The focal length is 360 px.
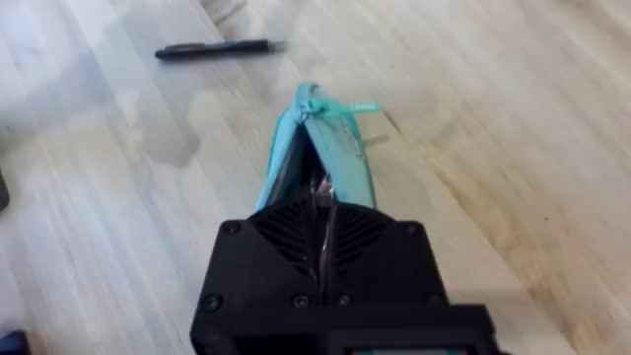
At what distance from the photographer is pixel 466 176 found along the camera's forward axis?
1.060 feet

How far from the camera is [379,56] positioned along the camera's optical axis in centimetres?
36.7

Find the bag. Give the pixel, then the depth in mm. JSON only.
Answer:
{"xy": [295, 148], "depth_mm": 256}

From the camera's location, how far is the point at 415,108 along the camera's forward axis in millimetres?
346

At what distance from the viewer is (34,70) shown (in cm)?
42.7

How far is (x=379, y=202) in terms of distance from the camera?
1.078 feet

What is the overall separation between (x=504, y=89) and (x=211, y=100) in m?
0.291

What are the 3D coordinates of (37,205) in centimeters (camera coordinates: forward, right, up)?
(38.0, -29.7, -3.5)

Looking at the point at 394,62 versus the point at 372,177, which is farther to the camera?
the point at 394,62

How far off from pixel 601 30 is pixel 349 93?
24.5 cm

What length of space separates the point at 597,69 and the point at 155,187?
1.438 ft

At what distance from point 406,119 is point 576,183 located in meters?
0.154

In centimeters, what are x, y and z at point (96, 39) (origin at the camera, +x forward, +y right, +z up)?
(42.6, -26.5, 15.7)

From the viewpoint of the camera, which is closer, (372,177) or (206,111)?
(372,177)

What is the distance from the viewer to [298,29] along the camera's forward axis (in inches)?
15.34

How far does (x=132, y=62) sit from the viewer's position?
41.0cm

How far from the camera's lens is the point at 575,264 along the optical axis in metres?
0.293
